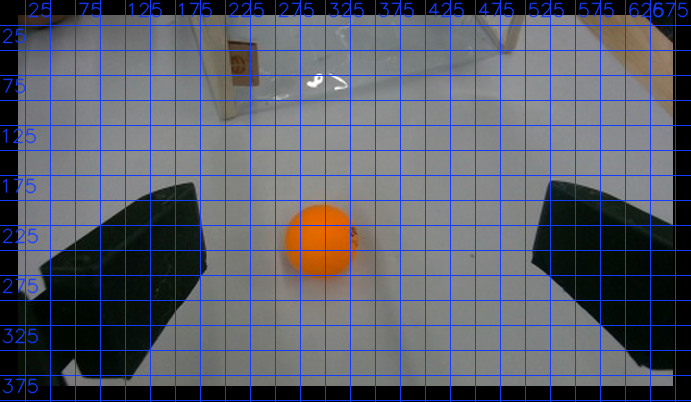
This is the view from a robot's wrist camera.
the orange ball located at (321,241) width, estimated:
3.8 centimetres
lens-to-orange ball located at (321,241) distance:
16.9 centimetres
